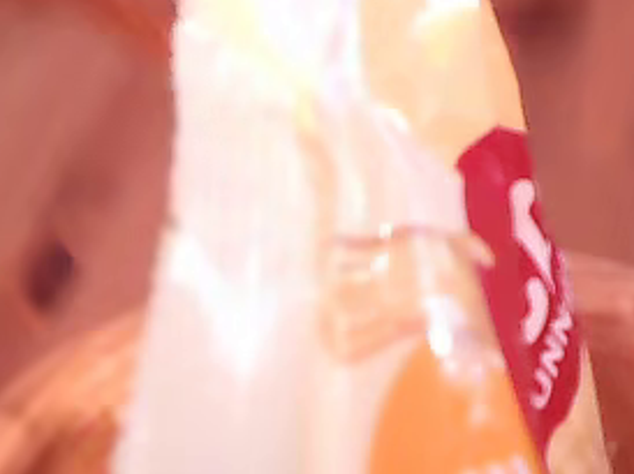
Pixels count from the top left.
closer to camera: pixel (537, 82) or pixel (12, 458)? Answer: Pixel (12, 458)
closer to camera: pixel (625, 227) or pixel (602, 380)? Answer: Pixel (602, 380)
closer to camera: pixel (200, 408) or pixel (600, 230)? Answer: Pixel (200, 408)
